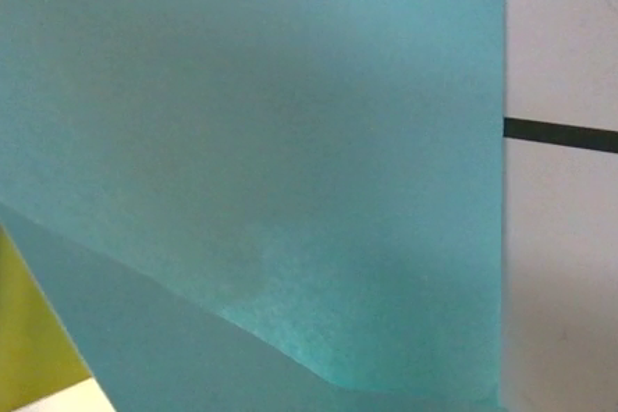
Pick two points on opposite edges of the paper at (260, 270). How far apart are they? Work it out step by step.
Physical size ≈ 7.9 cm
Opposite edges: (31, 270), (501, 270)
Size in the image = 501 - 31 = 470 px
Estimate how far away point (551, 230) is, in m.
0.099
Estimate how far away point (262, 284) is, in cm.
11.4
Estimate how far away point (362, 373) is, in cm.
10.6
